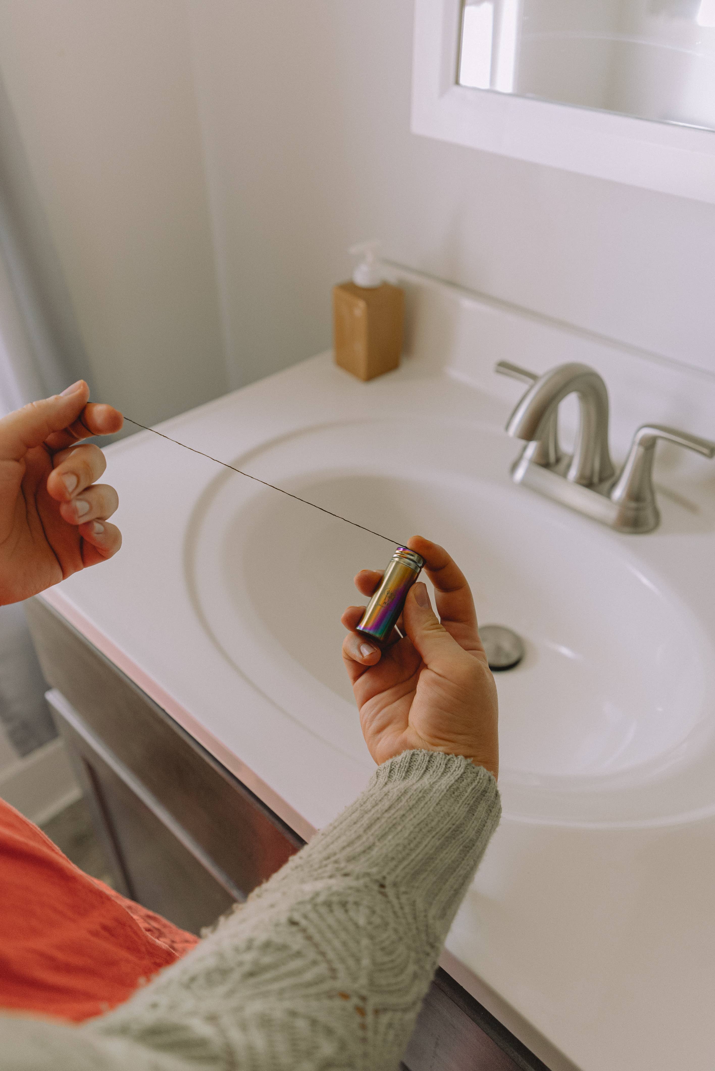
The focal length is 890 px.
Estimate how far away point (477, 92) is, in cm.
82.0
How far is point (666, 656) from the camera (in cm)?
77.3
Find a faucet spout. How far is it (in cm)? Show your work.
Pixel: (589, 423)
Opposite edges: (543, 375), (606, 479)
Size in pixels = √((606 − 543)² + (479 − 375)²) = 122 px
Physical size ≈ 11.1 cm
Distance from the camera = focal length × physical size / size in pixels = 890 × 11.1 / 122 = 81.0 cm
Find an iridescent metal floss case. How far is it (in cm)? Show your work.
Pixel: (391, 594)
Opposite edges: (369, 637), (413, 551)
Size in pixels = √((413 − 369)² + (637 − 551)²) = 97 px
Physical size ≈ 6.9 cm
Distance from the camera = focal length × physical size / size in pixels = 890 × 6.9 / 97 = 63.3 cm
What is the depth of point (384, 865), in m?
0.524
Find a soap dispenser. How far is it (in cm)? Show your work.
Pixel: (367, 318)
Opposite edges: (366, 242), (368, 378)
Size in pixels = √((368 − 366)² + (378 − 242)²) = 136 px
Physical size ≈ 15.5 cm
Distance from the camera = focal length × physical size / size in pixels = 890 × 15.5 / 136 = 101.4 cm
